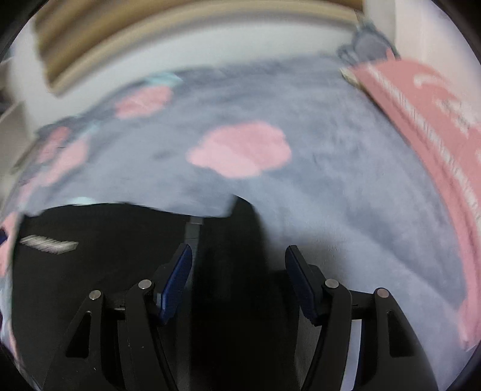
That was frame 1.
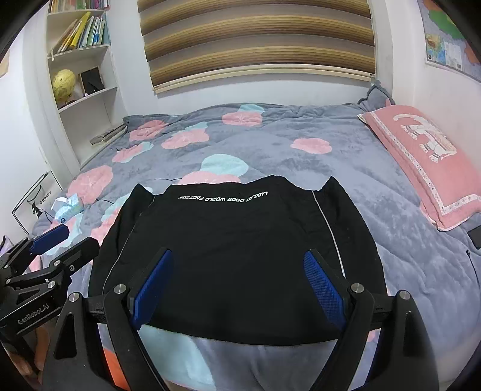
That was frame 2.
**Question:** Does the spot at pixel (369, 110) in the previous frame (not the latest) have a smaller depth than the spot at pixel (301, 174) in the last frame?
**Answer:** yes

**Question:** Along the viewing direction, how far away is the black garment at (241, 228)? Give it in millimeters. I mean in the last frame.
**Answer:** 286 mm

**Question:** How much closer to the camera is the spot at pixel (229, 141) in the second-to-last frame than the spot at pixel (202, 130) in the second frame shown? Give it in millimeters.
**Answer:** 577 mm

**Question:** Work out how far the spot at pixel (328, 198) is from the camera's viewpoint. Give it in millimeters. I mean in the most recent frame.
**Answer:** 349 mm

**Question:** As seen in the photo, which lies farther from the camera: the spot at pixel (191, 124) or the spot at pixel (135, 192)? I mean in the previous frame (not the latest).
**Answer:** the spot at pixel (191, 124)

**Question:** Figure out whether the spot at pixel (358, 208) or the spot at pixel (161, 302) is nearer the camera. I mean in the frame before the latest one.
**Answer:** the spot at pixel (161, 302)

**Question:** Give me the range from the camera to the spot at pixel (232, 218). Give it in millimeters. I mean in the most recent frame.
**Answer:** 304 mm

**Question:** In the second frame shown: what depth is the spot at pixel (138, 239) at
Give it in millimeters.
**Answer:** 302 mm

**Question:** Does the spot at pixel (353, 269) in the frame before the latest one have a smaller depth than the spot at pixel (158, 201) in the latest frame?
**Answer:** yes

